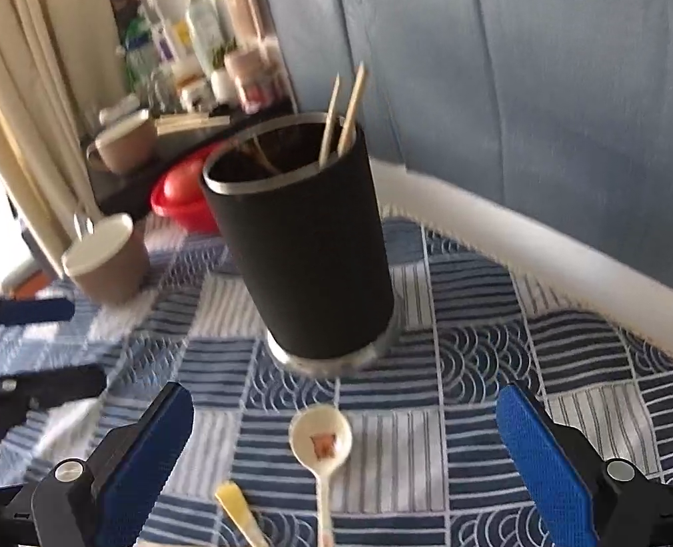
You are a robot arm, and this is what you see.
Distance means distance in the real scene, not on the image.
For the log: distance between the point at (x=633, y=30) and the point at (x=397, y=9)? 23.4 cm
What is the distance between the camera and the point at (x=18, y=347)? 41.7 cm
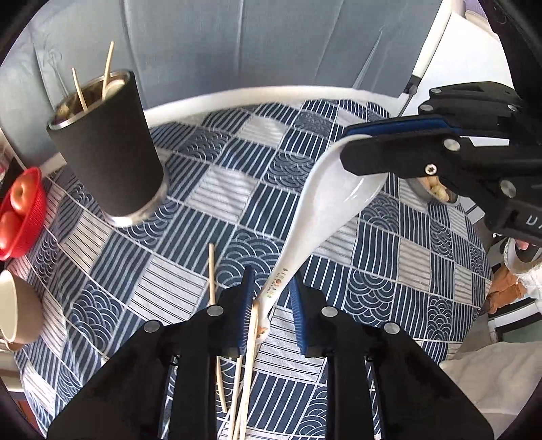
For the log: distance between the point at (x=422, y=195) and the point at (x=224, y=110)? 40.6 cm
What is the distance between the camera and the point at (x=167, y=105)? 35.1 cm
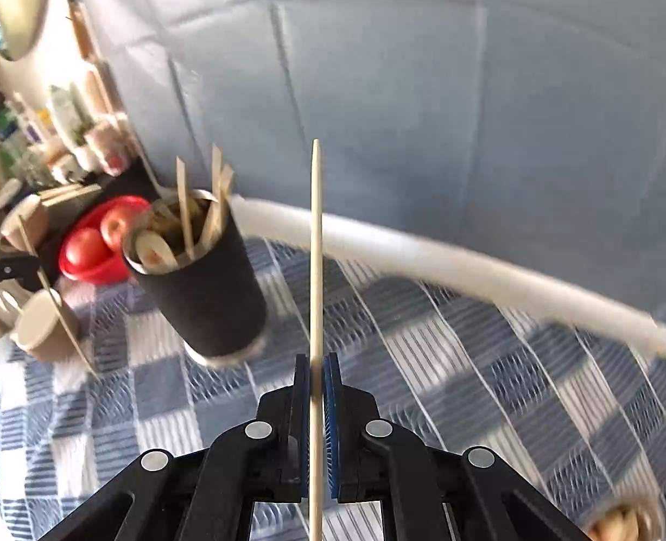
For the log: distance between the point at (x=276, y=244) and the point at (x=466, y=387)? 30.9 cm
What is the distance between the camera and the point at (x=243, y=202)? 53.5 cm
